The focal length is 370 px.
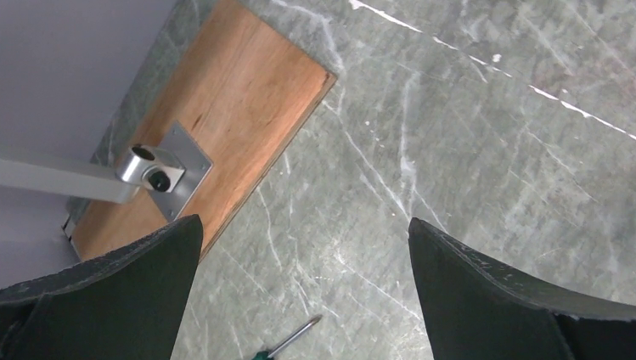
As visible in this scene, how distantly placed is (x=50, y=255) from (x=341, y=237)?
20.31 inches

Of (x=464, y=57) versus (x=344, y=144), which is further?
(x=344, y=144)

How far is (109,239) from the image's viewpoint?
1.723ft

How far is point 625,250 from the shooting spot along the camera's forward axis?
10.11 inches

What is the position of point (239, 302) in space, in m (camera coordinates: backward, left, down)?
(-0.415, 0.090, 0.139)

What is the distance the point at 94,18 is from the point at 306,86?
1.078ft

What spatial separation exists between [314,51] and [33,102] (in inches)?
15.87

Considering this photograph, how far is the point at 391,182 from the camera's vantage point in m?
0.348

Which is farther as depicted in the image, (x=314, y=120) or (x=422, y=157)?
(x=314, y=120)

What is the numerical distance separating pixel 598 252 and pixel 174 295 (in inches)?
11.44

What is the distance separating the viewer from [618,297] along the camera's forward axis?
255mm

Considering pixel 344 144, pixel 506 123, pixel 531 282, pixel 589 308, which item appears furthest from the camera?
pixel 344 144

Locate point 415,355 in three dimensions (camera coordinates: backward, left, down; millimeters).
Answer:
(-315, -85, 152)

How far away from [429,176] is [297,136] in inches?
5.99

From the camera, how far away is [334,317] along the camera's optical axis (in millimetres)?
357

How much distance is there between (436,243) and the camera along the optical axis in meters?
0.113

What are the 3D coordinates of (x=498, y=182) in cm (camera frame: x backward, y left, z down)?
(-30.4, -15.0, 0.2)

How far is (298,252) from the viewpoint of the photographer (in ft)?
1.268

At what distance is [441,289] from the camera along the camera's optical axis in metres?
0.108

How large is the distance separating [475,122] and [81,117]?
1.830 feet

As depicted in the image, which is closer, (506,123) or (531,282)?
(531,282)

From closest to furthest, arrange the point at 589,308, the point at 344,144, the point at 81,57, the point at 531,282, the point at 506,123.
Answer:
the point at 589,308 < the point at 531,282 < the point at 506,123 < the point at 344,144 < the point at 81,57

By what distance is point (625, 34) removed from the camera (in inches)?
10.83
